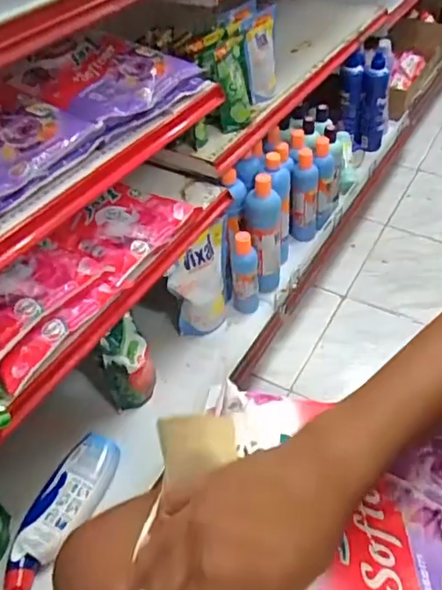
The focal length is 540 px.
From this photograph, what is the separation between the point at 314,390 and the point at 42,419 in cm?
51.7

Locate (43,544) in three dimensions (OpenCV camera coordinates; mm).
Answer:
(-246, 348, 811)

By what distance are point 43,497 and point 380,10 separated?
4.424 feet

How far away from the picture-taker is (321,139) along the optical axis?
1.199 metres

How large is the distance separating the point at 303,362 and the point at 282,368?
0.157 ft

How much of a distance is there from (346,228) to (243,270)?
457 mm

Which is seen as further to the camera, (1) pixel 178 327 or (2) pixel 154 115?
(1) pixel 178 327

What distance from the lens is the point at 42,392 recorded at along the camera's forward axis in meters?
0.718

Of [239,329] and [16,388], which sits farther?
[239,329]

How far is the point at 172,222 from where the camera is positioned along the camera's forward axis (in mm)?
879

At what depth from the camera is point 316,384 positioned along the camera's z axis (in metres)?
1.124

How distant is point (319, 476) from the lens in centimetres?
31.4

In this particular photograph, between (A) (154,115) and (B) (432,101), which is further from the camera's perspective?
(B) (432,101)

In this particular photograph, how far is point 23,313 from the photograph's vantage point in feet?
2.325

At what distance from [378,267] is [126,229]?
72.2cm

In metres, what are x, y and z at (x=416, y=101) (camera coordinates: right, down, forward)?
(0.613, -0.607, 1.633)

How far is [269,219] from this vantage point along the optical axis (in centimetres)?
103.6

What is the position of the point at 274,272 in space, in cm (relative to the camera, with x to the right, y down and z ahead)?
(11.4, -4.9, 113.0)

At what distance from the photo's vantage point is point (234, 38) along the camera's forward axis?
93.2cm

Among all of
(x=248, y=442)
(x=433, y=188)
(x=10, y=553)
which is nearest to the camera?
(x=248, y=442)

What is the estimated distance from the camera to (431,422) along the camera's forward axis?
0.327m

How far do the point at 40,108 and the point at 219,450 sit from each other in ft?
1.635

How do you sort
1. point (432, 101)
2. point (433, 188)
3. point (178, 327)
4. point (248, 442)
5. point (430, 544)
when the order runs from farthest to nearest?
1. point (432, 101)
2. point (433, 188)
3. point (178, 327)
4. point (248, 442)
5. point (430, 544)
